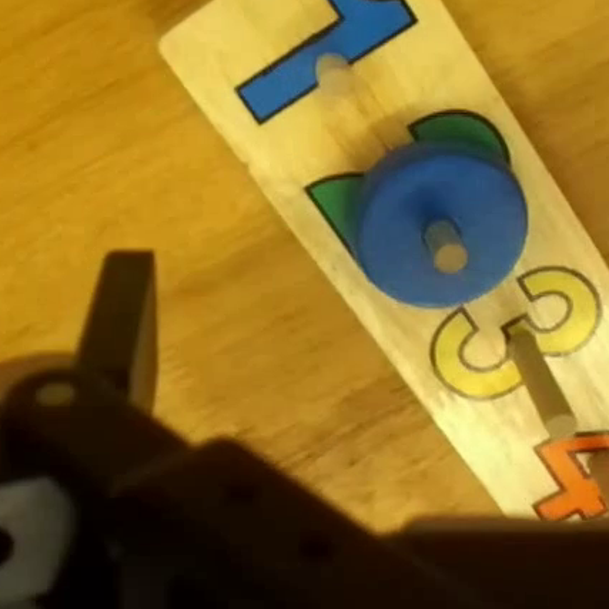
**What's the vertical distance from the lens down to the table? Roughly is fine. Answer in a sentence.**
The lens's height over the table is 22 cm.

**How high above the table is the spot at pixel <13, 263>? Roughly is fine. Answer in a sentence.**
Relative to the table, the height of the spot at pixel <13, 263> is 0 cm.

